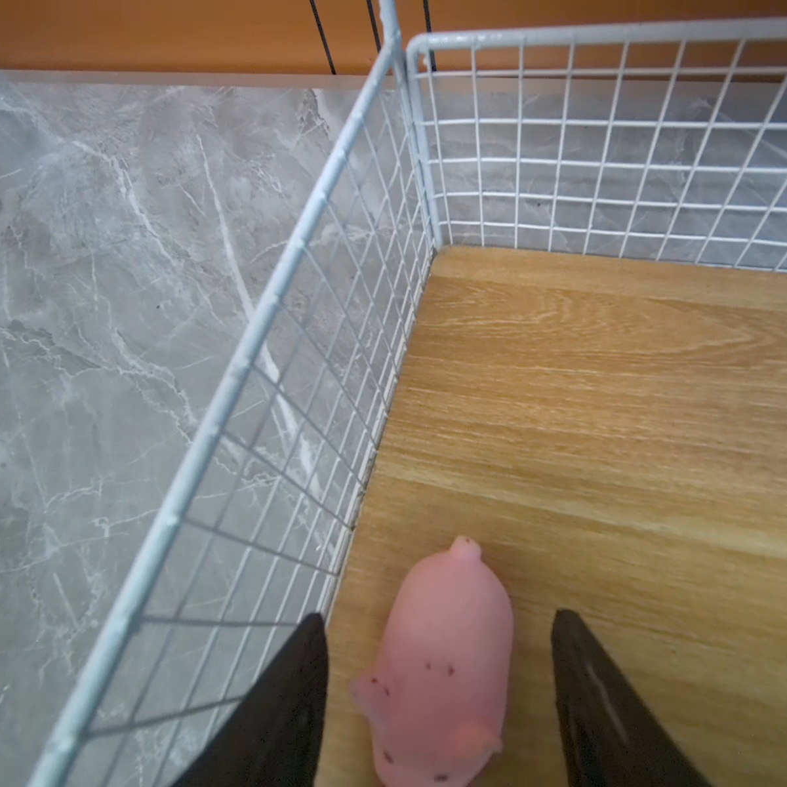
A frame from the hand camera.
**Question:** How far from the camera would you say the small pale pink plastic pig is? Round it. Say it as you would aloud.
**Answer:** Four inches

